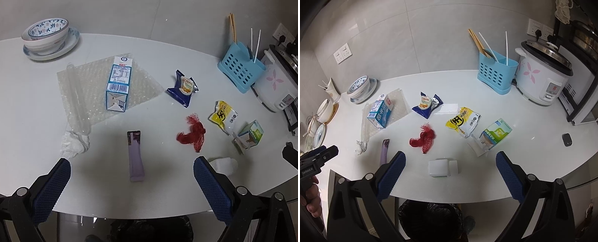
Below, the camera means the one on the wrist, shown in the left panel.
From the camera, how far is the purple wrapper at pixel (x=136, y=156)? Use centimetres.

About 29.2 cm

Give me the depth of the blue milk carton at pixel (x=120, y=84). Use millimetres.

About 283 mm

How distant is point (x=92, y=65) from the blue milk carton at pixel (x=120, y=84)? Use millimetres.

About 156 mm

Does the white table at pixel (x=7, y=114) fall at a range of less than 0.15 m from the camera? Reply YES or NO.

NO

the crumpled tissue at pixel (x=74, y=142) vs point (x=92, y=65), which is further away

Point (x=92, y=65)

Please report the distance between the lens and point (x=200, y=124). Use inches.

About 13.8 in

